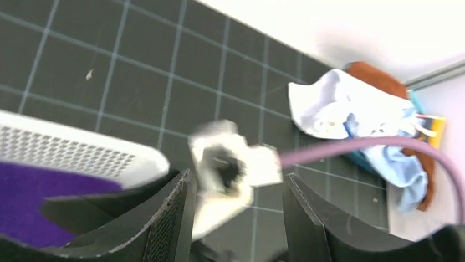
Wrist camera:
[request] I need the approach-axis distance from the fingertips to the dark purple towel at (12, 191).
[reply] 5.4 inches forward.
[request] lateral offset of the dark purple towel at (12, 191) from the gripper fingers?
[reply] It's 11.6 inches left.
